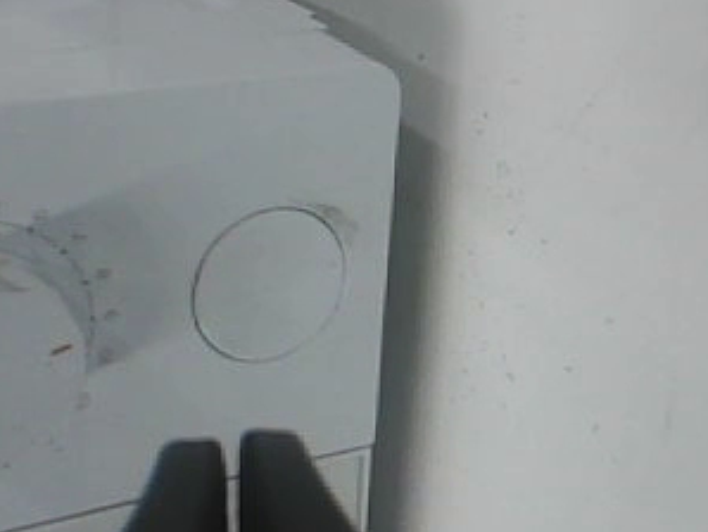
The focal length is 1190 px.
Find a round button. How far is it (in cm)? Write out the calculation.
Pixel: (267, 288)
Endpoints: (210, 343), (327, 225)
Size in the image = sqrt((327 - 210)**2 + (343 - 225)**2) = 166 px
True size ~ 3.5 cm
Distance from the camera = focal length * true size / size in the image = 1190 * 3.5 / 166 = 25.1 cm
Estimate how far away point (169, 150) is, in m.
0.229
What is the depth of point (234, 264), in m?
0.243
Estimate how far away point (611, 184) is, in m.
0.213
